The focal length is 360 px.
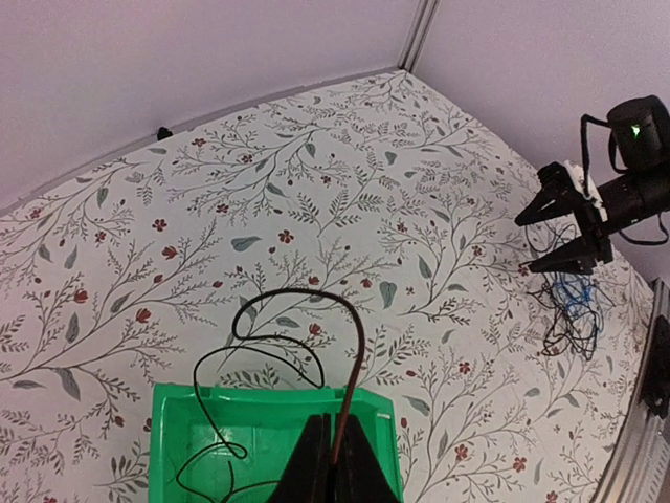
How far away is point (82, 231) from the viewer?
33.5 centimetres

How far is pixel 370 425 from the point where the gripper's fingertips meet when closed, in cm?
18.6

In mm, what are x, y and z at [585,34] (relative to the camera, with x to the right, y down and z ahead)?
(446, -373, 440)

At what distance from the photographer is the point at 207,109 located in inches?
19.74

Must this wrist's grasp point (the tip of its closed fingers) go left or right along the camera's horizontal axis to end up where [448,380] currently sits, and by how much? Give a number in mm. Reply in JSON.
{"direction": "right", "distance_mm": 116}

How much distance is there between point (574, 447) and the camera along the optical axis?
0.977 ft

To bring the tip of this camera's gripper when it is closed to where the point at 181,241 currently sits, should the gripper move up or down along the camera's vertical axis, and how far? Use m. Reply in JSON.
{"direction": "up", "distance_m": 0.057}

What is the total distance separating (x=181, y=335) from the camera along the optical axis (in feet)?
0.985

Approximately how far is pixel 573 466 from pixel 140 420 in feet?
1.458

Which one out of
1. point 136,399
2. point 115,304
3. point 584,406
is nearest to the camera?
point 136,399

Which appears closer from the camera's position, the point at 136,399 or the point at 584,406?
the point at 136,399

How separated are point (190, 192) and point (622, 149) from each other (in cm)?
48.8

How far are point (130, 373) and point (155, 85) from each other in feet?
1.185

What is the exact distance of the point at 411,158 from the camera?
1.695ft

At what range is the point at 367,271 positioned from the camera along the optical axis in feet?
1.257

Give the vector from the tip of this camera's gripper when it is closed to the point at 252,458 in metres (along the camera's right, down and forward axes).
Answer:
(-0.065, 0.120, 0.157)

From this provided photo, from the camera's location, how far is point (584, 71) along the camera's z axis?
0.478 m

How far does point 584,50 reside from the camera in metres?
0.458

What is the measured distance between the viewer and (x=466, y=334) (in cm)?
36.1

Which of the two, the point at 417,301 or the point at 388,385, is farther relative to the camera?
the point at 417,301

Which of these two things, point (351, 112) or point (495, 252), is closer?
point (495, 252)

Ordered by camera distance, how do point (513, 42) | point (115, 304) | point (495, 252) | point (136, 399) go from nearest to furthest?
1. point (136, 399)
2. point (115, 304)
3. point (495, 252)
4. point (513, 42)

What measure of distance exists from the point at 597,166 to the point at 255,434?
0.707m

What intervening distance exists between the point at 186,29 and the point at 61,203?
0.269 metres

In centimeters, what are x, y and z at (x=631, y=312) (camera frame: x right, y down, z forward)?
(49.6, 10.9, 44.0)

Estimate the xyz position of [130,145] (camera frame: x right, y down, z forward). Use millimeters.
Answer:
(-281, -141, 430)

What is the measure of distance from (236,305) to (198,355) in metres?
0.061
